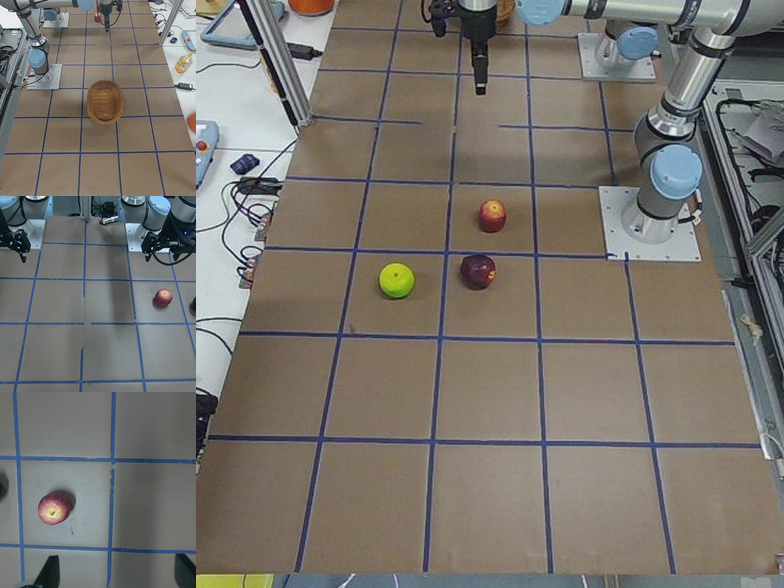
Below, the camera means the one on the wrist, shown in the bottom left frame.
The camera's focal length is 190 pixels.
Give your best guess for how wide the red apple at 54,509 is. Report lengths in centimeters. Leave out the unit.
7.9
